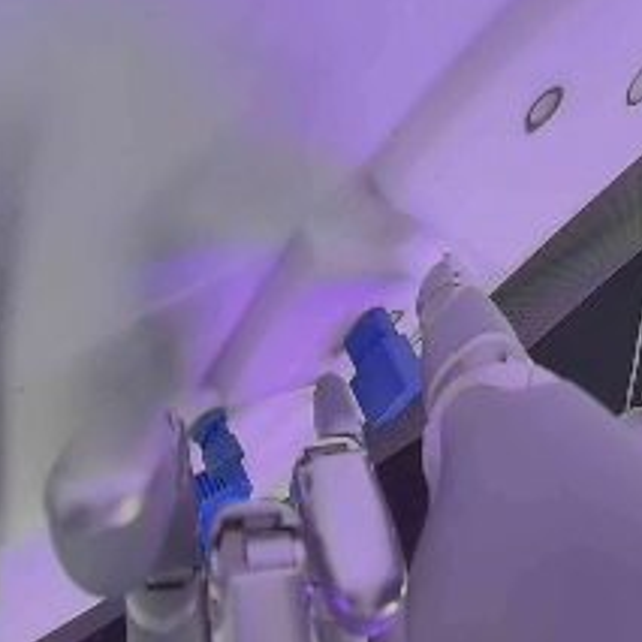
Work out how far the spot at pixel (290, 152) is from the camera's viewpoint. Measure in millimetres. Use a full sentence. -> Seen from the camera, the spot at pixel (290, 152) lies at a depth of 80 millimetres.
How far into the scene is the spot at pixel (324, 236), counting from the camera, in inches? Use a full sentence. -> The spot at pixel (324, 236) sits 4.0 inches from the camera.
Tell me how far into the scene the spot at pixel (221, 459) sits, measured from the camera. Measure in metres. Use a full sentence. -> The distance between the lens and the spot at pixel (221, 459) is 0.133 metres.
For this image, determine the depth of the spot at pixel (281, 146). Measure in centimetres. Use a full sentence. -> The spot at pixel (281, 146) has a depth from the camera of 7.8 centimetres.
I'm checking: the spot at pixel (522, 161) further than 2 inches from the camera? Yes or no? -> Yes.
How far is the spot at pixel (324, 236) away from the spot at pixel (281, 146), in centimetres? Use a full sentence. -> The 3D distance between the spot at pixel (324, 236) and the spot at pixel (281, 146) comes to 2.7 centimetres.
